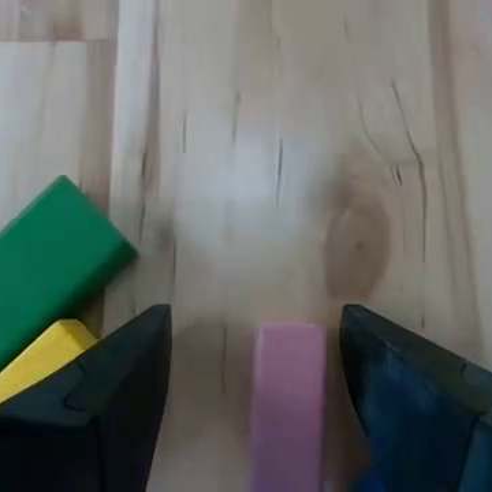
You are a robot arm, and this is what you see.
**What's the horizontal offset of the pink bar from the tool tip in this view? [centimeters]**
right by 0.7 centimeters

